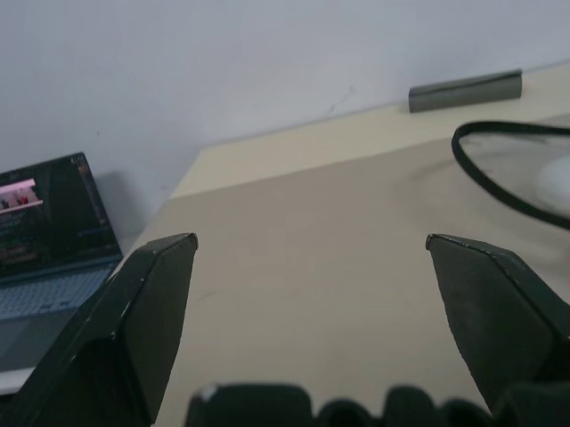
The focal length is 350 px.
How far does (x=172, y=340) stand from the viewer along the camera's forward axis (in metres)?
0.082

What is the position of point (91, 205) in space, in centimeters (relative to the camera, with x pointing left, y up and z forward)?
(45.6, 2.2, 82.3)

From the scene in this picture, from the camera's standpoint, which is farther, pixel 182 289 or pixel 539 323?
pixel 182 289

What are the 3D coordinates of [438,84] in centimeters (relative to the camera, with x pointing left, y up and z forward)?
(-27.2, 23.2, 61.8)

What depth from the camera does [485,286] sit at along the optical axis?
0.076 m

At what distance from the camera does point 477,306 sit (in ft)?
0.259

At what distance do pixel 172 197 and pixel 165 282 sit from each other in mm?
562

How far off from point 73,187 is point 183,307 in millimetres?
860

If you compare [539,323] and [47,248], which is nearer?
[539,323]

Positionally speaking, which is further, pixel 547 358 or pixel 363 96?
pixel 363 96

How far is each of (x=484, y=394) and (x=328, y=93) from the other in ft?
2.316

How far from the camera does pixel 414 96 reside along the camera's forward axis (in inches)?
24.60

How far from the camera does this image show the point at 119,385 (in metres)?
0.062

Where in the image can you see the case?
(466,92)

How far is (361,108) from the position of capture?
72.0 cm

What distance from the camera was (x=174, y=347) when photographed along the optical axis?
0.083 meters

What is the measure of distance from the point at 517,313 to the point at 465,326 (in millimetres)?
19

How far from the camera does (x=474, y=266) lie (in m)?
0.080
